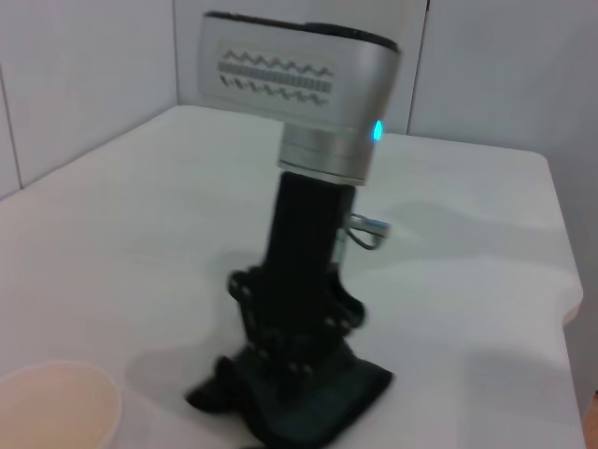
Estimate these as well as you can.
The spot at (x=331, y=305) is at a depth of 325 millimetres.
The vector from the spot at (x=471, y=173) to the spot at (x=480, y=155) has a length of 76 millimetres.
The spot at (x=480, y=155) sits 829 millimetres from the camera.
Along the camera's viewing axis, the spot at (x=471, y=173) is 768 millimetres out.
The camera sees the spot at (x=149, y=398) at a depth of 380 millimetres.
